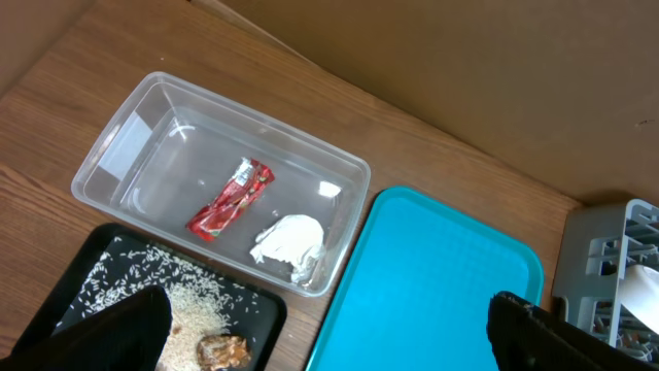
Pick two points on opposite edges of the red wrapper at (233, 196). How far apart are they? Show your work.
Actual size: about 13.0 cm
Endpoints: (200, 236), (262, 164)
Apparent size = sqrt((262 - 200)^2 + (236 - 164)^2) = 95 px
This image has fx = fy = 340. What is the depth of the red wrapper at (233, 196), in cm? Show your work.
Depth = focal length * actual size / apparent size = 340 * 13.0 / 95 = 46.5 cm
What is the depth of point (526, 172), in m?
0.61
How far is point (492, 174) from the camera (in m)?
0.60
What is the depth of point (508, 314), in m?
0.09
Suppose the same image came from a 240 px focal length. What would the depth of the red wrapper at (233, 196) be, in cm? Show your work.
Depth = focal length * actual size / apparent size = 240 * 13.0 / 95 = 32.8 cm
